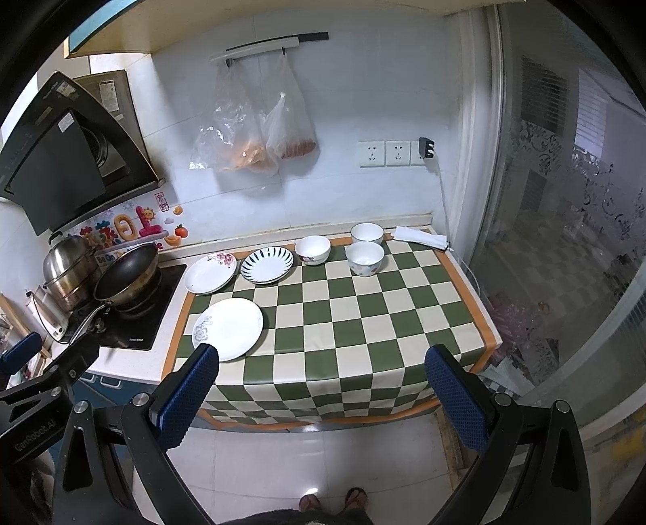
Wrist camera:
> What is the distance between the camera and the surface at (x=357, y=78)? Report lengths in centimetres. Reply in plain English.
Seen from the camera, the surface at (x=357, y=78) lies at a depth of 55.1 centimetres.
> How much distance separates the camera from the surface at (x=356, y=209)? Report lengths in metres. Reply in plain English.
The depth of the surface at (x=356, y=209) is 0.868 metres.
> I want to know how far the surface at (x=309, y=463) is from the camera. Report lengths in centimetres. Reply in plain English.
The surface at (x=309, y=463) appears at a camera distance of 92.8 centimetres.
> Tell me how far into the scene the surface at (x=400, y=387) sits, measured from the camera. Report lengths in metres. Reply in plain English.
Relative to the camera, the surface at (x=400, y=387) sits at a depth of 0.558 metres.
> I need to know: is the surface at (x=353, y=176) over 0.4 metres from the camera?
Yep.
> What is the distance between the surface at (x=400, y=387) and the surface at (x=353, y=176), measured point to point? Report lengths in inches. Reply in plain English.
The straight-line distance between the surface at (x=400, y=387) and the surface at (x=353, y=176) is 25.5 inches.
